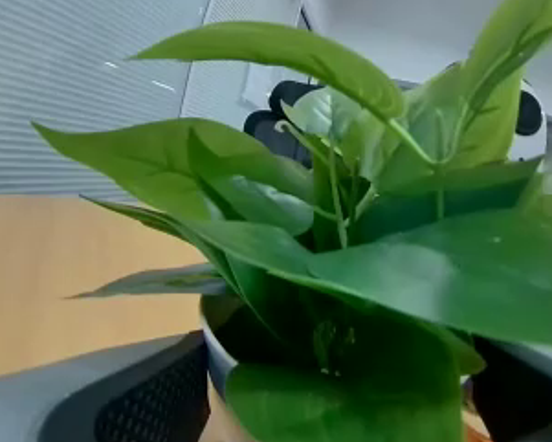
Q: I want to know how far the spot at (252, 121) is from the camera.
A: 106.7 cm
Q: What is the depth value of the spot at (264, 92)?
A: 199.7 cm
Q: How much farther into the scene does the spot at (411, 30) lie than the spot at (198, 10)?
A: 143.7 cm
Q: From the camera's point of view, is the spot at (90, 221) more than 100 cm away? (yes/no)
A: no
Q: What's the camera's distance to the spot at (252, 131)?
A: 105.9 cm
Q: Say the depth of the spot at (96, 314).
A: 24.2 cm
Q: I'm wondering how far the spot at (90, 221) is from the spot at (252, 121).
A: 74.0 cm
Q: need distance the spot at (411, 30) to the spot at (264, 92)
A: 214.9 cm
